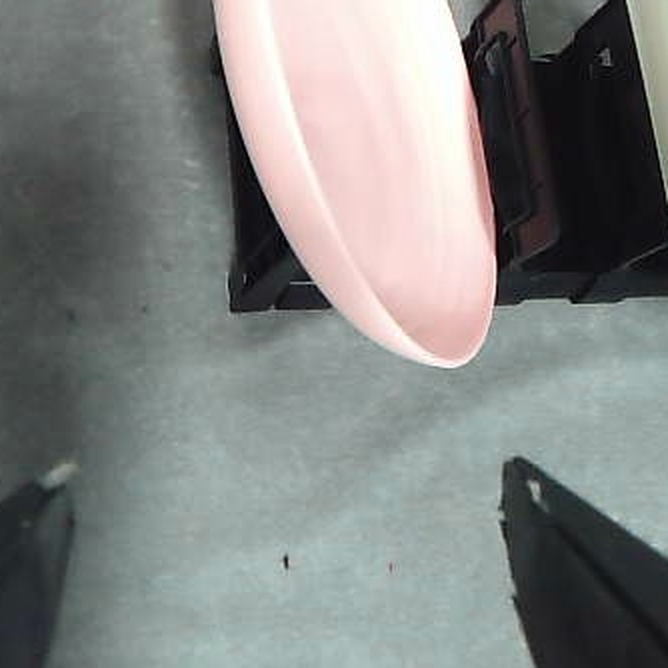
Input: As seen by the hand camera, should the hand move up or down to line up on the pink plate @ column 347, row 81? Reply in plain English.
Output: Seen from the hand camera, aiming at the pink plate @ column 347, row 81 calls for a shift up.
